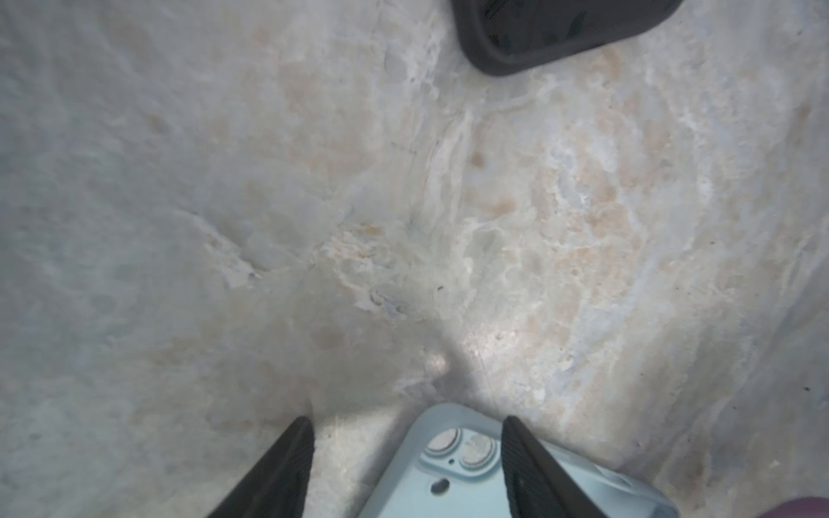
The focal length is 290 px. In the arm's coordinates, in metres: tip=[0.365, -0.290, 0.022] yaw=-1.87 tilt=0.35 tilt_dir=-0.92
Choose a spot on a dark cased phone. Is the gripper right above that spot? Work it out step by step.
Dark cased phone: at (514, 35)
Where the gripper would land: (398, 412)
Offset right in the image ≈ 0.032 m
Offset up in the image ≈ 0.111 m
Image right, in the arm's axes = (cos(yaw), sin(yaw)) = (cos(-1.87), sin(-1.87)) = (-0.295, -0.956)
Image up, in the arm's axes = (-sin(yaw), cos(yaw)) = (0.956, -0.295)
Move = offset right × image right + offset up × image up = 0.032 × (-0.295, -0.956) + 0.111 × (0.956, -0.295) = (0.097, -0.063) m
Target = tip + move = (0.365, -0.290) + (0.097, -0.063) = (0.462, -0.353) m
Distance to move = √(0.097² + (-0.063)²) = 0.116 m
Lined up (within 0.02 m)? 0.116 ≥ 0.02, so no
